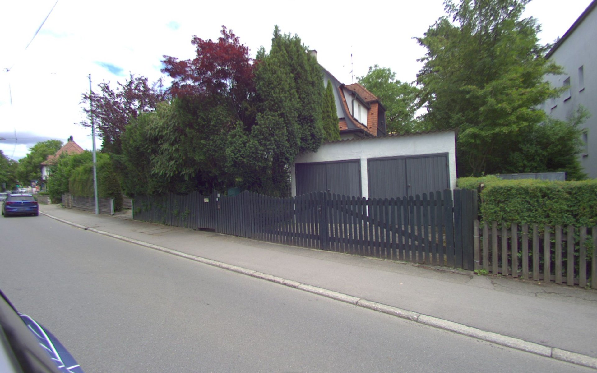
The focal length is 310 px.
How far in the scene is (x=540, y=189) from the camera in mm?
4440

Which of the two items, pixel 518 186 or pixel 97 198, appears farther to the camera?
pixel 97 198

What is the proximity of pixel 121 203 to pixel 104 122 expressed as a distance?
5.91m

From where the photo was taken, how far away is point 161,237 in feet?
31.7

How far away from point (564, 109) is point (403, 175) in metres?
12.1

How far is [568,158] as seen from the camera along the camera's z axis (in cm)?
1040

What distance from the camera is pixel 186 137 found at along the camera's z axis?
987cm

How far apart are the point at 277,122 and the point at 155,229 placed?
6.36m

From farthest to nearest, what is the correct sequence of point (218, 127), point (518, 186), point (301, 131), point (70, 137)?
point (70, 137) → point (301, 131) → point (218, 127) → point (518, 186)

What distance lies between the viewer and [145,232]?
36.0 ft

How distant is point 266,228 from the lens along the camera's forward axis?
826 cm

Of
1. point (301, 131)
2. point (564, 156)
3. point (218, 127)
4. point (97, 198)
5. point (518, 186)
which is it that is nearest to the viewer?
point (518, 186)

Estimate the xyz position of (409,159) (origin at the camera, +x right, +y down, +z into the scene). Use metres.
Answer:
(3.55, -0.77, 9.53)

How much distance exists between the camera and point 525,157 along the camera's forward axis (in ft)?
35.5

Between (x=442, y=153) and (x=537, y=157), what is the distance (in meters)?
4.34

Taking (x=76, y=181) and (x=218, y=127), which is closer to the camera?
(x=218, y=127)

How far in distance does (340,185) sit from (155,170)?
22.5 ft

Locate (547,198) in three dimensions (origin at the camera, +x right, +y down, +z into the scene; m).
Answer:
(3.59, 0.18, 4.39)

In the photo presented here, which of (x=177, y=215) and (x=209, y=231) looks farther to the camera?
(x=177, y=215)

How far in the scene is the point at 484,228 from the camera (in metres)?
4.88

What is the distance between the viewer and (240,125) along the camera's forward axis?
10142 millimetres

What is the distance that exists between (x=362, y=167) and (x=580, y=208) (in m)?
6.24

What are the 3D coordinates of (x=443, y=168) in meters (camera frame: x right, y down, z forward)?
(4.42, -0.50, 9.15)
